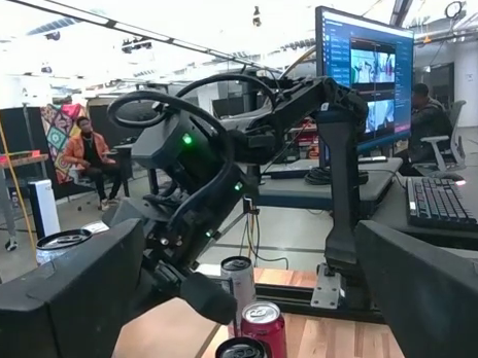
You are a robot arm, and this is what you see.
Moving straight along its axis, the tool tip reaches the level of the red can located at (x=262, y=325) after 26 cm.
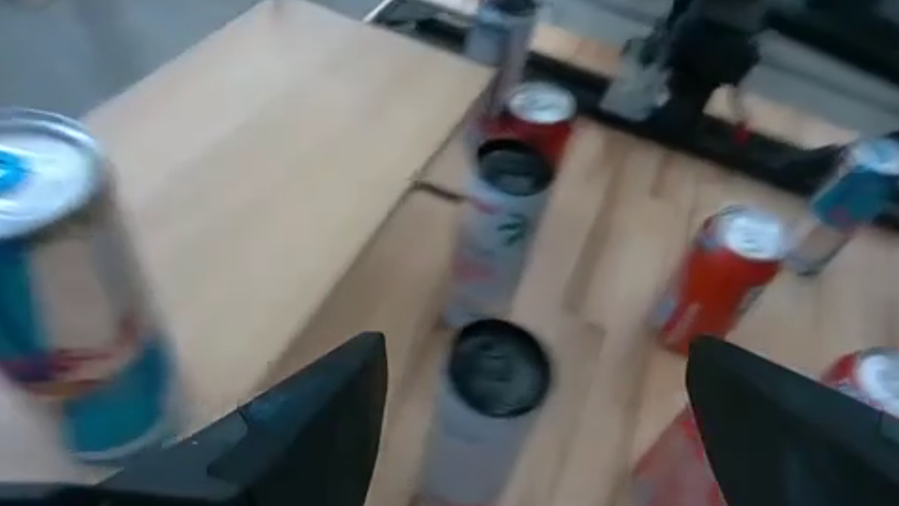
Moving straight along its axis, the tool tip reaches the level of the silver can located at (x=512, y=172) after 28 cm.
